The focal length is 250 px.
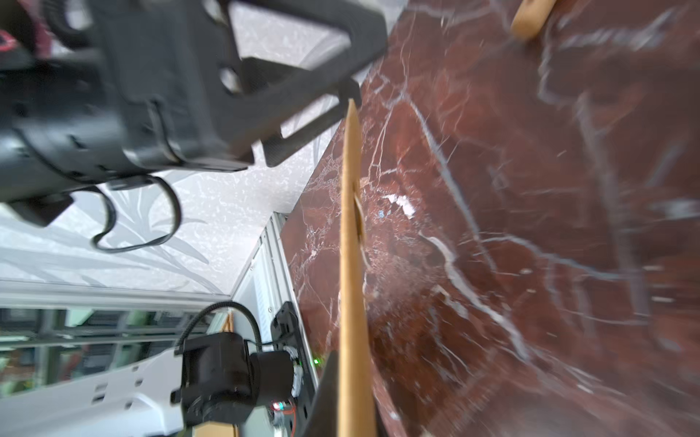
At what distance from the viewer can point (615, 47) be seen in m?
0.169

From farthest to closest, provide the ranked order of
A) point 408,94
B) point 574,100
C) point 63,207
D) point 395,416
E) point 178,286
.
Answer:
1. point 178,286
2. point 408,94
3. point 395,416
4. point 574,100
5. point 63,207

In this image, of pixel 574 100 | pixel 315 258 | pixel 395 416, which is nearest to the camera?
pixel 574 100

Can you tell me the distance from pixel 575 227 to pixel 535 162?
0.053 metres

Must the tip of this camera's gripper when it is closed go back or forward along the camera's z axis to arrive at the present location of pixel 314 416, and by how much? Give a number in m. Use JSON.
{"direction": "back", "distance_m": 0.032}

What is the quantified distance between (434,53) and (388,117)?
8.4cm

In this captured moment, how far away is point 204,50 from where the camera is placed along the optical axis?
0.261 ft

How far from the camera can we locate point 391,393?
24.2 centimetres

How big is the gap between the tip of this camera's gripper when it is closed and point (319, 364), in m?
0.271

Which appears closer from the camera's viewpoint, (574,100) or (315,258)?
(574,100)

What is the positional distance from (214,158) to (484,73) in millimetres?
264

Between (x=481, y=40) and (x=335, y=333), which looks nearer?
(x=481, y=40)

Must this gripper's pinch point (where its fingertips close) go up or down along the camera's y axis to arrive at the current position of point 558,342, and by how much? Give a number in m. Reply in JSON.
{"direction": "down", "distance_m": 0.023}

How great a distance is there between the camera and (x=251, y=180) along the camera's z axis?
511 mm

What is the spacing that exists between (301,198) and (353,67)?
393 mm

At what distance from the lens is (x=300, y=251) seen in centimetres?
43.9

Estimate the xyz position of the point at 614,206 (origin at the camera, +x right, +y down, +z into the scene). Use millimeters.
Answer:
(169, -8, 153)

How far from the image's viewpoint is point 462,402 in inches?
7.59

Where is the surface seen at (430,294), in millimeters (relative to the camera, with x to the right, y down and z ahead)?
(83, 65, 232)

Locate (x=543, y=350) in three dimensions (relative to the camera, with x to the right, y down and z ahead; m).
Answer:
(0.134, 0.081, 0.163)

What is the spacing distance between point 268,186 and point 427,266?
0.394m

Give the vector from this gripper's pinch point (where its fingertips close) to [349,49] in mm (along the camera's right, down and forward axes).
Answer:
(2, -113, 1)

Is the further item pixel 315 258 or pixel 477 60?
pixel 315 258

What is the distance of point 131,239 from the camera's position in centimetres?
49.2

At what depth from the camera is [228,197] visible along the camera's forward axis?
20.24 inches

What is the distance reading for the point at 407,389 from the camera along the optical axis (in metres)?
0.229

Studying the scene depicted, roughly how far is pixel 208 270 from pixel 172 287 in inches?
3.53
